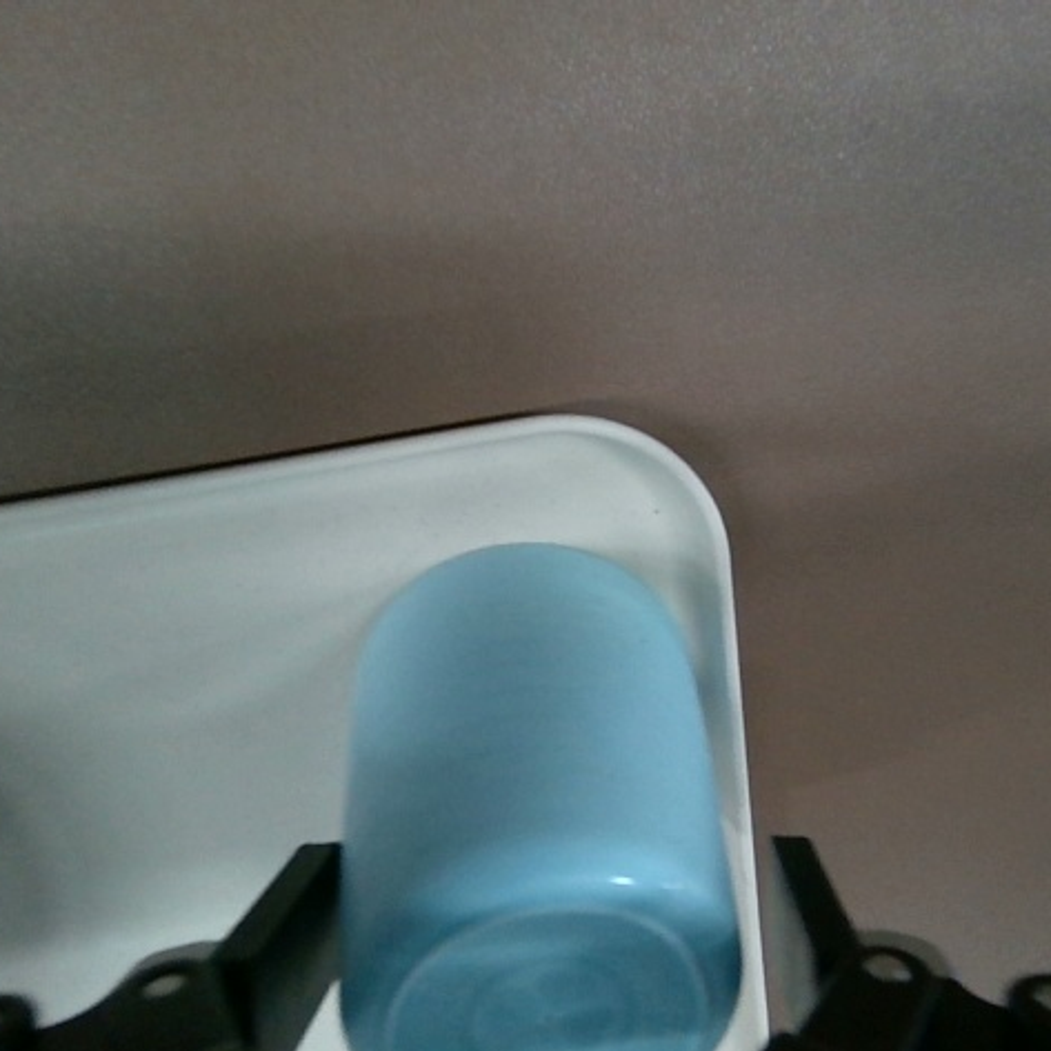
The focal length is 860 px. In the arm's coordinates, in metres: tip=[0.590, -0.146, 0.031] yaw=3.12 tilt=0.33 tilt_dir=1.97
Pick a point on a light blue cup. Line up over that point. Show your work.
Light blue cup: pixel (541, 905)
Spot straight below the gripper: (544, 747)
Error right in the picture: about -0.005 m
Error up in the picture: about 0.035 m (measured in the arm's xy plane; from this camera angle, the point appears below the landing spot)
Picture right, in the arm's axes = (cos(yaw), sin(yaw)) = (cos(3.12), sin(3.12)) = (-1.000, 0.022)
Picture up, in the arm's axes = (-sin(yaw), cos(yaw)) = (-0.022, -1.000)
Move = error right * picture right + error up * picture up = -0.005 * (-1.000, 0.022) + 0.035 * (-0.022, -1.000) = (0.004, -0.035) m
Goal = tip + move = (0.590, -0.146) + (0.004, -0.035) = (0.594, -0.181) m
Distance to move = sqrt(0.004^2 + (-0.035)^2) = 0.035 m
Already lined up (within 0.02 m)? 0.035 >= 0.02, so no
